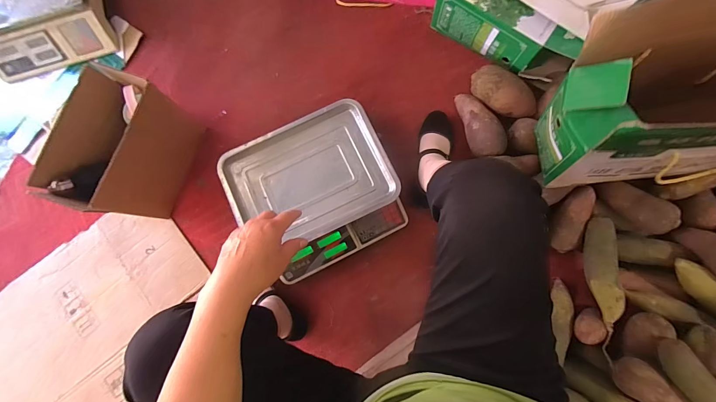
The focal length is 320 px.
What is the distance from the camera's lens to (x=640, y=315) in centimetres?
64.1

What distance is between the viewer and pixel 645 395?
57.9 centimetres

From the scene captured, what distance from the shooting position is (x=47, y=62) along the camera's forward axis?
34.38 inches

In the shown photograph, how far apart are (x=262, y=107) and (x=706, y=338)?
1.070 metres

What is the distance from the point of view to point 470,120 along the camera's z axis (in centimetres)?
75.8

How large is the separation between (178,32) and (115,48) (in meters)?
0.172

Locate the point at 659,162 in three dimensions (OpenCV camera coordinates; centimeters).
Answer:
(45.1, -5.8, 47.7)

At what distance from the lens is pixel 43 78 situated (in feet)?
2.966

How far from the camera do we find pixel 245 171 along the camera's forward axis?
0.715 metres

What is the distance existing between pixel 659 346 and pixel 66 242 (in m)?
1.347

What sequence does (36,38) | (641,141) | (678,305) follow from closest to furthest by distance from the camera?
(641,141) → (678,305) → (36,38)

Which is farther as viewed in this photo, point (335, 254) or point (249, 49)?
point (249, 49)

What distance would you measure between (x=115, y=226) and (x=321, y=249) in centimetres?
54.9

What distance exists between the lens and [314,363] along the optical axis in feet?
1.606

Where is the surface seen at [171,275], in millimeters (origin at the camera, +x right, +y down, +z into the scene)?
(-465, 187, 799)

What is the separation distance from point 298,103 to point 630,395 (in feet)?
3.132

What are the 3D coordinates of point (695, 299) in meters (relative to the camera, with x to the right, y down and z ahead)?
(0.690, 0.202, 0.654)

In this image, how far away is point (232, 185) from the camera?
0.703 m

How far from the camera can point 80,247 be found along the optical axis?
32.75 inches

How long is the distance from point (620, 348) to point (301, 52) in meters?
1.010

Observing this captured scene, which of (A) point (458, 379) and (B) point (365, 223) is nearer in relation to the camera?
(A) point (458, 379)

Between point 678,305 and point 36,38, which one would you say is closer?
point 678,305

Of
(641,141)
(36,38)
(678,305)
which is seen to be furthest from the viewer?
(36,38)
